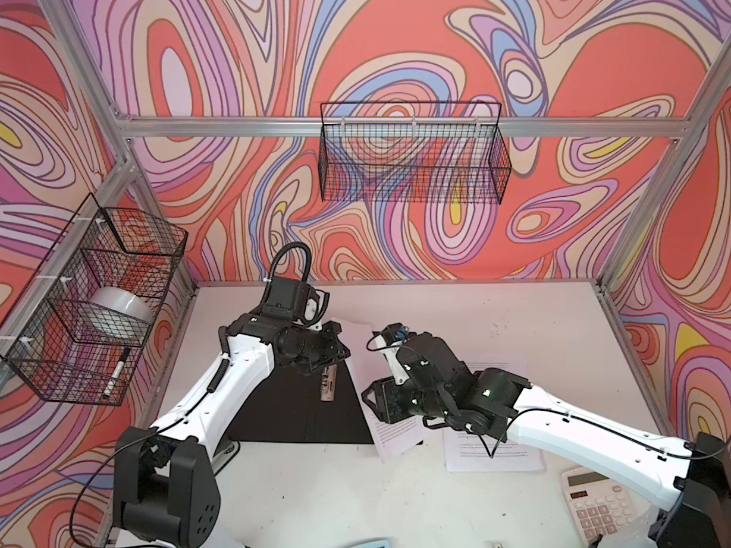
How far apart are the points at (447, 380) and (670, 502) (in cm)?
26.3
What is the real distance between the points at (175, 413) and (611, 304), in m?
1.204
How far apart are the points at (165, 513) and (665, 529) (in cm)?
52.2
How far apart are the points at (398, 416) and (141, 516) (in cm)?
35.4
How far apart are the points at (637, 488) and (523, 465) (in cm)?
45.7
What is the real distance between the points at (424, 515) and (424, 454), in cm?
12.1
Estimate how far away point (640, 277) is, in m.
1.133
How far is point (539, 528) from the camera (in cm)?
82.7
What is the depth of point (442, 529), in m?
0.823
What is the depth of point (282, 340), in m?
0.620
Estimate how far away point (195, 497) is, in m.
0.445
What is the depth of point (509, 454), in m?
0.917
